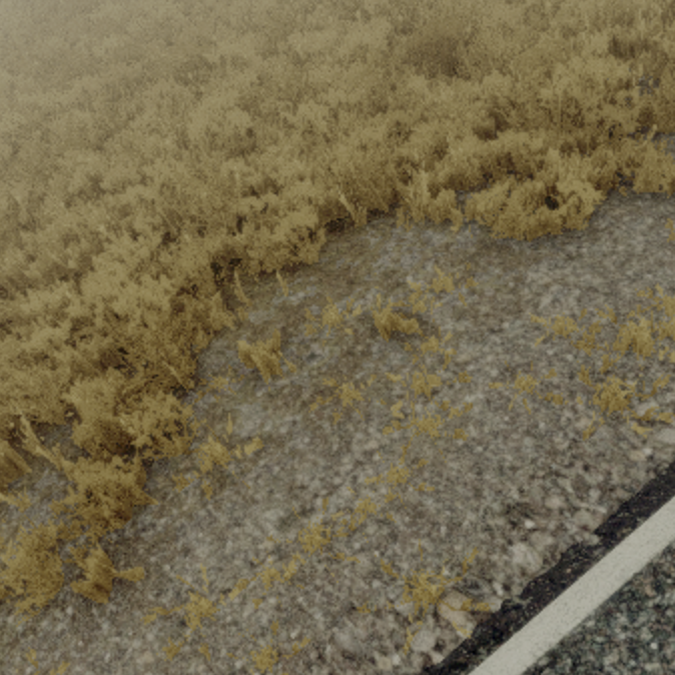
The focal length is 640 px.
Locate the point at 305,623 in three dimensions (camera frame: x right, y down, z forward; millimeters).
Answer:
(-194, 1721, 3672)

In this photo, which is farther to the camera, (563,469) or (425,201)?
(425,201)

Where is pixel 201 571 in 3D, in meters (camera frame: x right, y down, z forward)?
(-0.90, 1.56, 4.06)

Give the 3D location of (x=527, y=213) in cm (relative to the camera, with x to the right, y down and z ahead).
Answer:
(154, -98, 542)

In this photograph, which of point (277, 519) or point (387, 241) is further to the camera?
point (387, 241)

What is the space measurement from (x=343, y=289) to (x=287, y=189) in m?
1.72

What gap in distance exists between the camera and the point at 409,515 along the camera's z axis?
4028 millimetres

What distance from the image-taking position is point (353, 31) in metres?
8.96

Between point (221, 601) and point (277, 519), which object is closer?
point (221, 601)

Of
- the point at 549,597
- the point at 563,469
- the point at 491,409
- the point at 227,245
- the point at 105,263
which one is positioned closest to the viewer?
the point at 549,597

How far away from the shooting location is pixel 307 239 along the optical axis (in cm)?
614

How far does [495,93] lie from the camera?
683cm

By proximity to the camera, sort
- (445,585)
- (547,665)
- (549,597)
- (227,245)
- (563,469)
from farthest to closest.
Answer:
(227,245) > (563,469) > (445,585) > (549,597) > (547,665)

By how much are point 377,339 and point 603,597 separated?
255cm

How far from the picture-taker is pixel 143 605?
3968mm

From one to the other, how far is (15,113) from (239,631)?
8216mm

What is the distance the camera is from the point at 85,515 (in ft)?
13.8

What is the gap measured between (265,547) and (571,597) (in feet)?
6.15

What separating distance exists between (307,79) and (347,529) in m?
5.60

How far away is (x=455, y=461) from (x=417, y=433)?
1.10 feet

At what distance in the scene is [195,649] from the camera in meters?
3.70

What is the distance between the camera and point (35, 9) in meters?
12.6

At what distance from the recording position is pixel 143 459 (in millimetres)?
4837
